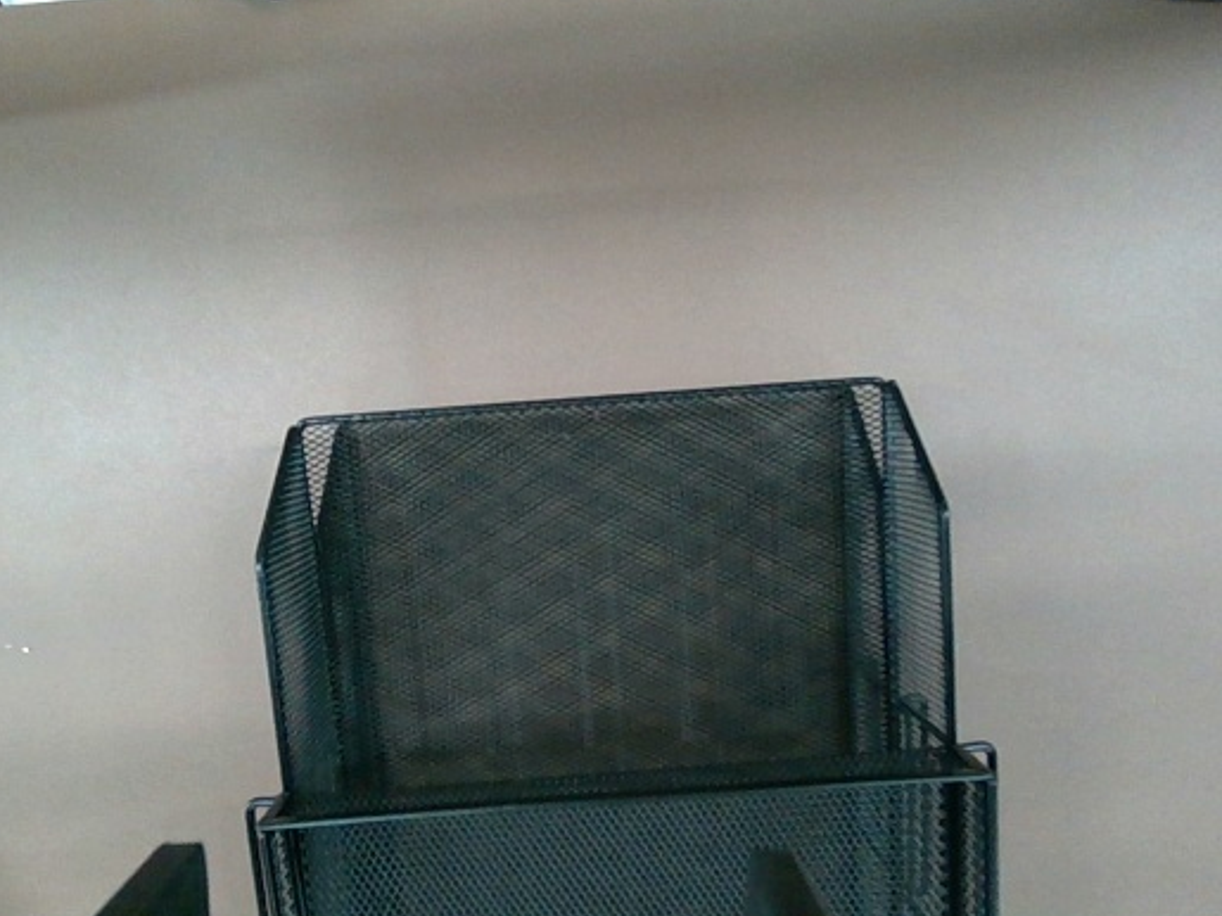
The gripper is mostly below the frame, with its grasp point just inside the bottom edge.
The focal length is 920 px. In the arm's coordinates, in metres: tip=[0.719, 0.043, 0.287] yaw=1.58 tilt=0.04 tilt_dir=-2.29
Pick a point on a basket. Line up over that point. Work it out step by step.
Basket: at (589, 404)
Going straight down, the gripper lands at: (535, 608)
Error right in the picture ≈ 0.026 m
Error up in the picture ≈ 0.098 m
Picture right, in the arm's axes = (cos(yaw), sin(yaw)) = (cos(1.58), sin(1.58)) = (-0.009, 1.000)
Picture up, in the arm's axes = (-sin(yaw), cos(yaw)) = (-1.000, -0.009)
Move = error right × picture right + error up × picture up = 0.026 × (-0.009, 1.000) + 0.098 × (-1.000, -0.009) = (-0.098, 0.025) m
Target = tip + move = (0.719, 0.043) + (-0.098, 0.025) = (0.621, 0.068) m
Length of the move = √((-0.098)² + 0.025²) = 0.101 m
Lined up already (within 0.02 m)? 0.101 ≥ 0.02, so no
